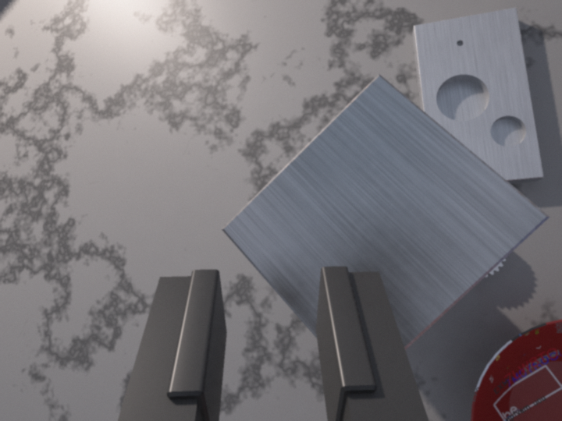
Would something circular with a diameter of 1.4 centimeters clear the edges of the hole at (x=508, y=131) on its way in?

yes

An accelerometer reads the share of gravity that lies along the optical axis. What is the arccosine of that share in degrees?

about 16°

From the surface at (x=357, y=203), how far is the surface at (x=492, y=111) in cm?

about 22.4 centimeters

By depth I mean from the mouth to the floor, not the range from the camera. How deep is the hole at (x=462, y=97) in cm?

about 0.9 centimeters

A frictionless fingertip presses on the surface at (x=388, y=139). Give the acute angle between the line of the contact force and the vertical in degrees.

about 0°

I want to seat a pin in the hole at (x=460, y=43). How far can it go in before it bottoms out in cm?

about 0.3 centimeters

